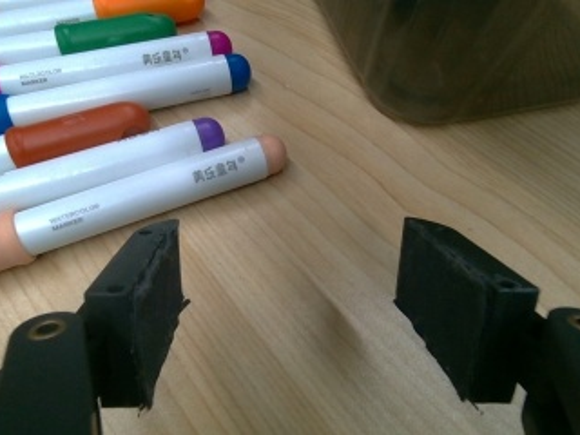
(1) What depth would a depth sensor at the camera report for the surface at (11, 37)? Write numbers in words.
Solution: fifteen centimetres
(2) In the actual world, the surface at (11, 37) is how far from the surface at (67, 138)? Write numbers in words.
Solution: six centimetres
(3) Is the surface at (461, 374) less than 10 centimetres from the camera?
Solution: yes
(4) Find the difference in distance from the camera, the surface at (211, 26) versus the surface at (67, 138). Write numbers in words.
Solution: five centimetres
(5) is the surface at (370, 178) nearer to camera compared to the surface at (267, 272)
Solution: no
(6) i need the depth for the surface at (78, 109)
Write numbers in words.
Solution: fourteen centimetres
